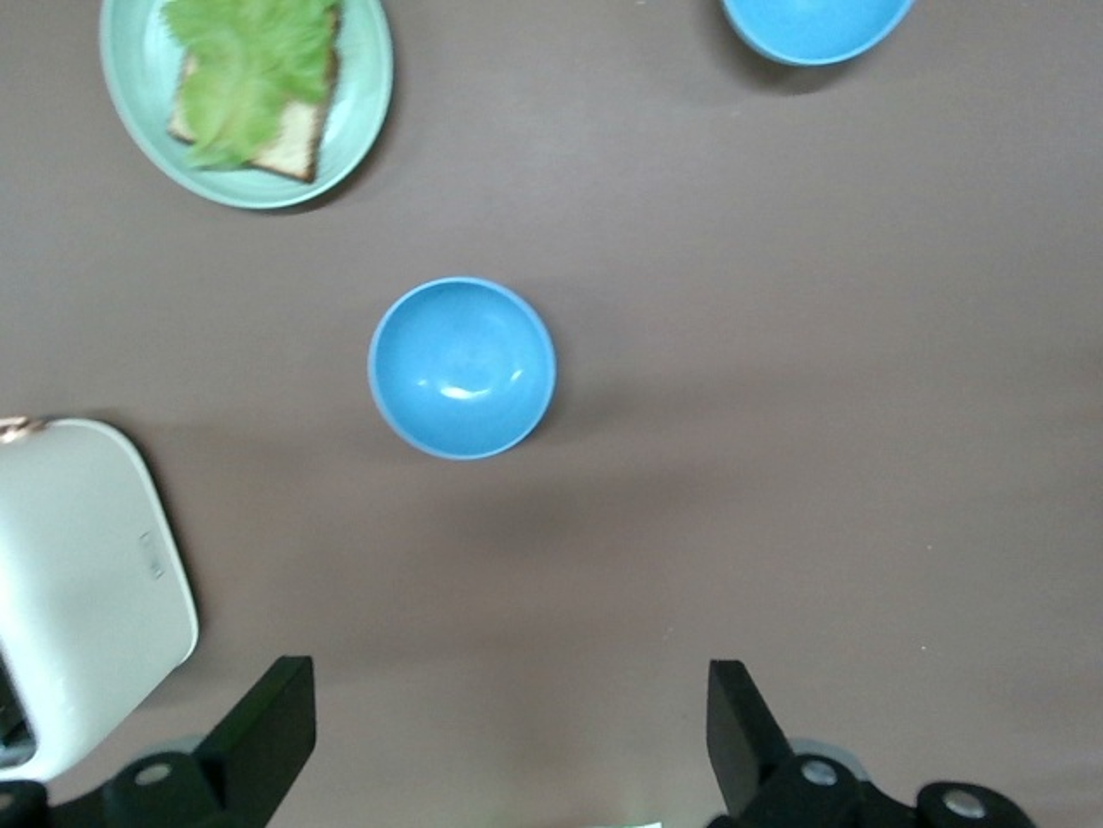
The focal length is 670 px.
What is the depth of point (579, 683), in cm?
60.8
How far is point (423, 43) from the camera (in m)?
0.482
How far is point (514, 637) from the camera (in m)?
0.597
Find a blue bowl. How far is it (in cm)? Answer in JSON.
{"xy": [461, 357], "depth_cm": 52.3}
